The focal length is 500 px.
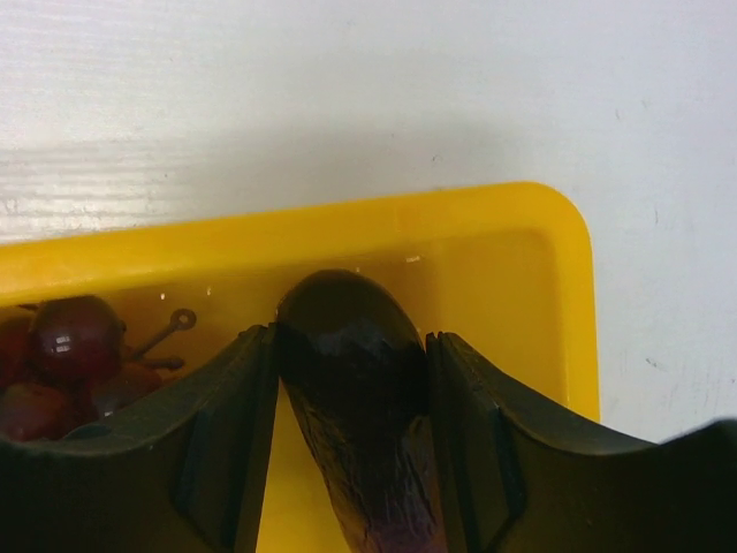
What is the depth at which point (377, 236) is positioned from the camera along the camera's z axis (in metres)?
0.113

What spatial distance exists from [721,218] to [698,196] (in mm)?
16

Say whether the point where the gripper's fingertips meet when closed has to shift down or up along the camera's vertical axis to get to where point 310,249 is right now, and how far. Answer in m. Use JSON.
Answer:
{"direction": "up", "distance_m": 0.024}

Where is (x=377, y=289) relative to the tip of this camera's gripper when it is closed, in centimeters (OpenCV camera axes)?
(0.7, -1.4, -0.9)

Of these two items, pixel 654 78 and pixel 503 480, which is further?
pixel 654 78

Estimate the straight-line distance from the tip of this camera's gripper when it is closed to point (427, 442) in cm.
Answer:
3.7

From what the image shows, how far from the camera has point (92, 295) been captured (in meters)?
0.118

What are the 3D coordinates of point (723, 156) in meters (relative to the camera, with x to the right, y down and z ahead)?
(0.149, -0.051, 0.209)

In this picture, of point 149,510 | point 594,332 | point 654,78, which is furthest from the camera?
point 654,78

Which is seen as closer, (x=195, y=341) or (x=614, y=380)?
(x=195, y=341)

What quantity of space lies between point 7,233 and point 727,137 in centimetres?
26.9

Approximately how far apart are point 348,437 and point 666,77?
185 mm

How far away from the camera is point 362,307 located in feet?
0.437

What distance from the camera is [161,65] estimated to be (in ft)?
0.495

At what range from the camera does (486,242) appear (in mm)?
149

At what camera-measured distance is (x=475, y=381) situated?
9.8 centimetres

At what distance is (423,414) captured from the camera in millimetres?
139

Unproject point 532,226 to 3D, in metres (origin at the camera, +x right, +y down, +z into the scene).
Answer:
(0.040, -0.012, 0.121)

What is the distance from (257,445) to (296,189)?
3.33 inches

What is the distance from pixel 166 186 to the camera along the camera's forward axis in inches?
6.11

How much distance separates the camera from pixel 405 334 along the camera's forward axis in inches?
5.40

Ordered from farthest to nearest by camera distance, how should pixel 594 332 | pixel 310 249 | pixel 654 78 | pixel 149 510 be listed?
pixel 654 78 > pixel 594 332 > pixel 310 249 > pixel 149 510

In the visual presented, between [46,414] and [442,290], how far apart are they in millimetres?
124

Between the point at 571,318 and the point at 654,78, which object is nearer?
the point at 571,318

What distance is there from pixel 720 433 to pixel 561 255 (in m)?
0.094

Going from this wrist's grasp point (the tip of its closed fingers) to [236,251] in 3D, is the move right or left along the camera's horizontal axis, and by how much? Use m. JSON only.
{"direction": "left", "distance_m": 0.023}

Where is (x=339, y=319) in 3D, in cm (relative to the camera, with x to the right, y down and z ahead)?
(-0.8, 1.1, 13.1)
